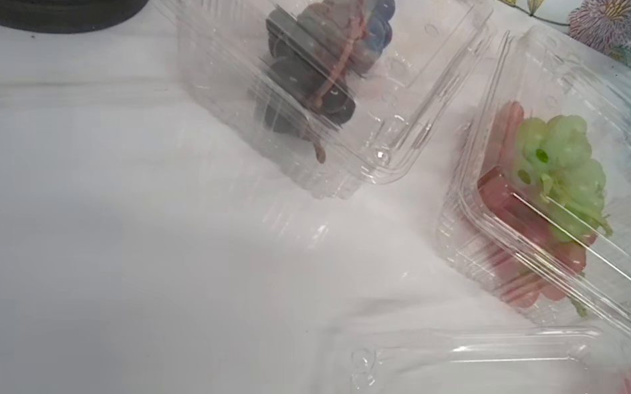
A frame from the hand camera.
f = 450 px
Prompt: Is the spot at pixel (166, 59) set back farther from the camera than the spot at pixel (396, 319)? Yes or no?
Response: Yes.

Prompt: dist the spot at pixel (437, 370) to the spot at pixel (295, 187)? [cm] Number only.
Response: 11.5

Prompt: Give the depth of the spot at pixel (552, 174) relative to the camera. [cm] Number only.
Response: 23.0

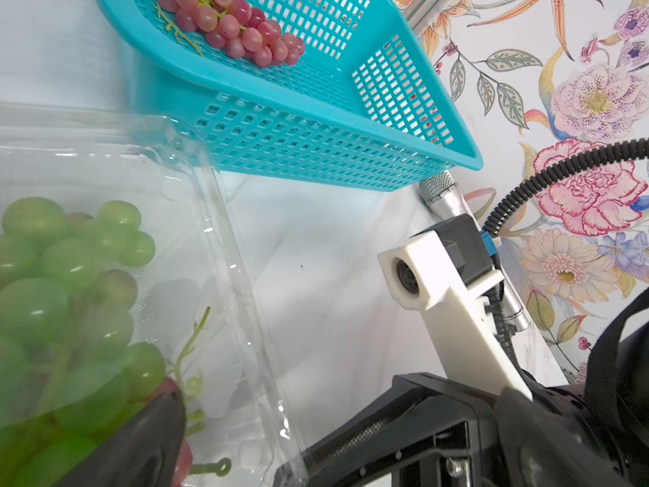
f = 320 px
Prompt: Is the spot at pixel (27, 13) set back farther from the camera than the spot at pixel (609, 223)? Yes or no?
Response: No.

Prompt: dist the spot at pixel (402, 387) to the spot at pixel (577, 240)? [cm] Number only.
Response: 52.9

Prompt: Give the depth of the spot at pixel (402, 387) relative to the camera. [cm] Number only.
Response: 14.4

